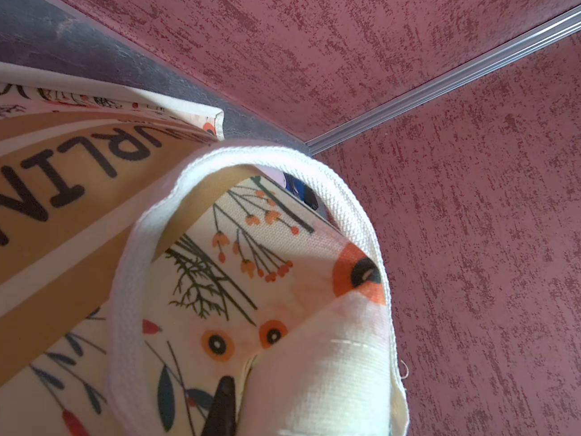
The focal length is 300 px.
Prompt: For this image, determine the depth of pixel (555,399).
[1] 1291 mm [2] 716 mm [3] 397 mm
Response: 2

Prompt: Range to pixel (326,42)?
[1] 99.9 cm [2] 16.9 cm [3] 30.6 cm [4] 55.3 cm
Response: 4

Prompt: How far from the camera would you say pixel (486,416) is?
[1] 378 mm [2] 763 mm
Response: 2

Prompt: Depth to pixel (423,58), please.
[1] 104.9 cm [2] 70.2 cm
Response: 2

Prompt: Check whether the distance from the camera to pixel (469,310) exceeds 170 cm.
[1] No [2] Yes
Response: 1

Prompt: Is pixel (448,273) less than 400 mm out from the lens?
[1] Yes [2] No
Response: 2

